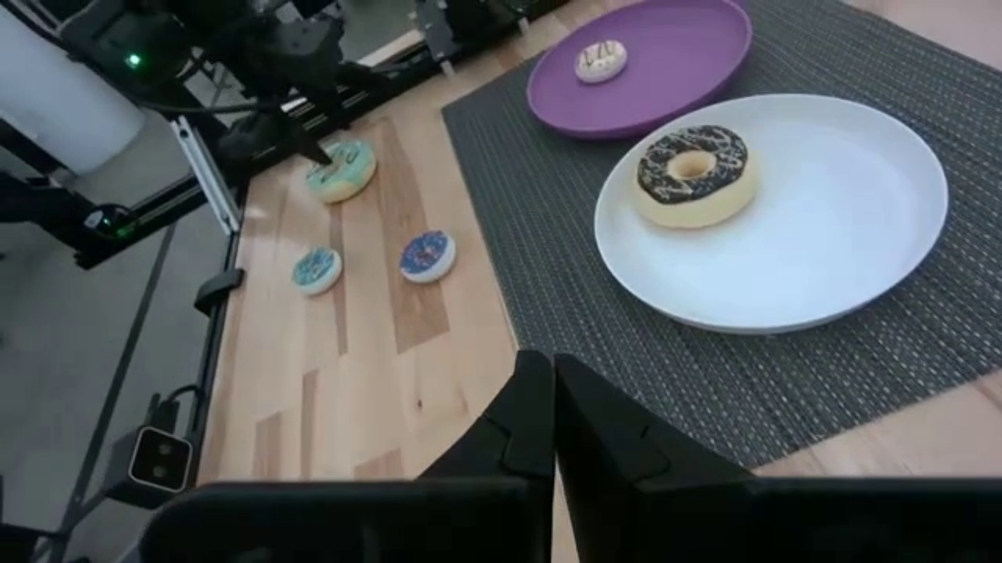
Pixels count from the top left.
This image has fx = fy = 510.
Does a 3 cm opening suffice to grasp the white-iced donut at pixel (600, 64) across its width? No.
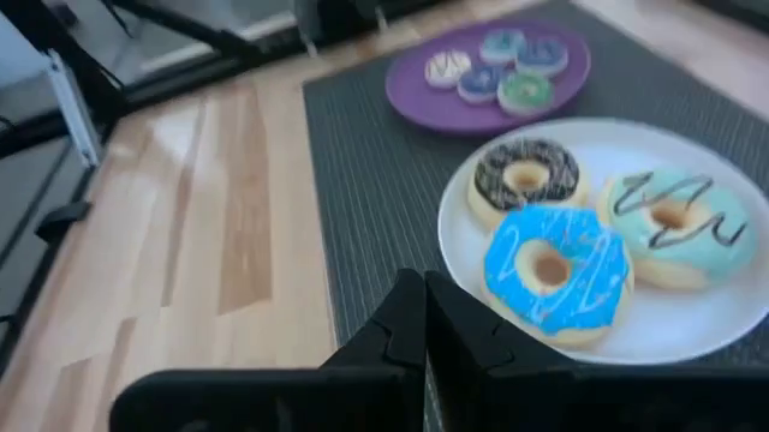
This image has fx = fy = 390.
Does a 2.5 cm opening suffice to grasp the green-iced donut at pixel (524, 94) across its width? No.
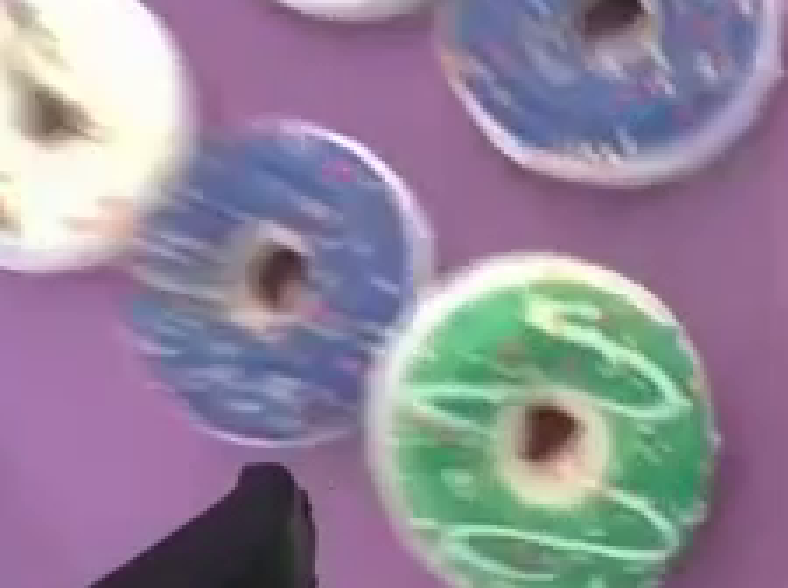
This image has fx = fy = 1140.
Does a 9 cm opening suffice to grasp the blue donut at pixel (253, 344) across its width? Yes.
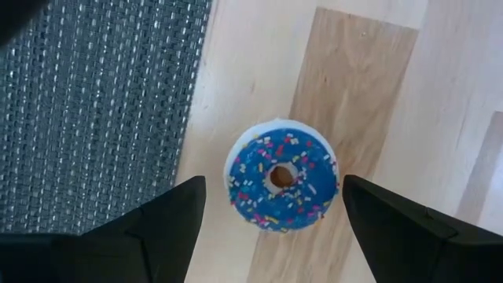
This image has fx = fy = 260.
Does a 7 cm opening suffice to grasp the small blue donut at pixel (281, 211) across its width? Yes.
